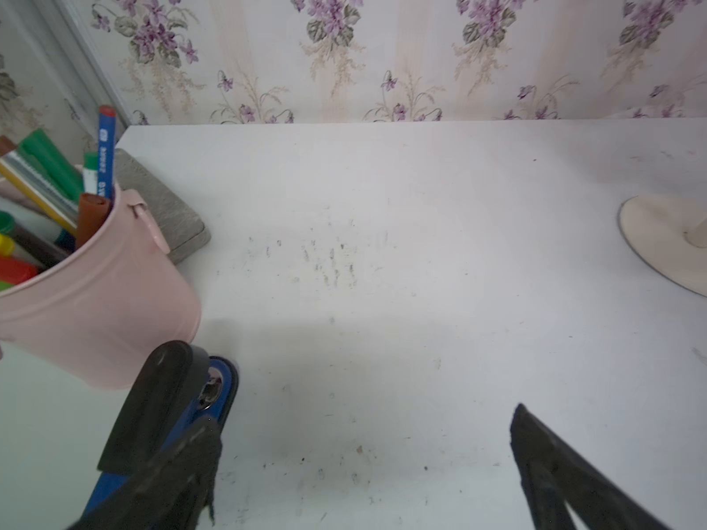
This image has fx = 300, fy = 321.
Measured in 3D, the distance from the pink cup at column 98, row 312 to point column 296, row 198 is 8.4 in.
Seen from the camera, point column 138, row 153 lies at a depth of 15.2 in.
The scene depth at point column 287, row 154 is 15.3 in.
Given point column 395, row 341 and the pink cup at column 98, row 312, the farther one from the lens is point column 395, row 341.
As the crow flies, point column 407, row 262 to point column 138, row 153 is 14.2 in.
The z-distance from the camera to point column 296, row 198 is 13.5 in.
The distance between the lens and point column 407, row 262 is 11.3 in.
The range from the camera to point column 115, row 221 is 6.5 in.
